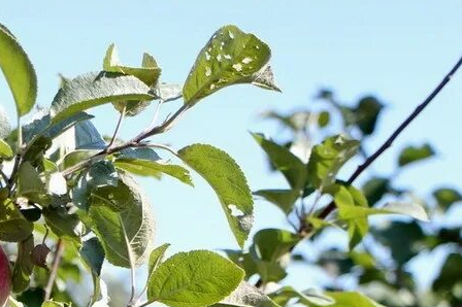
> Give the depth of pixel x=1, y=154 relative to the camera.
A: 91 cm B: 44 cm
A
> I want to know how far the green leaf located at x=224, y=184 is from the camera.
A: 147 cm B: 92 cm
B
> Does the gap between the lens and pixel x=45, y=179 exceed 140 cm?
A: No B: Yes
A
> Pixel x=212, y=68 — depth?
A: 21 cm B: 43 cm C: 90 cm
C
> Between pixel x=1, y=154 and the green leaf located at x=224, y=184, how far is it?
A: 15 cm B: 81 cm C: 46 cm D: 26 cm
A
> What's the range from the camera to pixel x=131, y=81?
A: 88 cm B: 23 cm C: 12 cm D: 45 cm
A
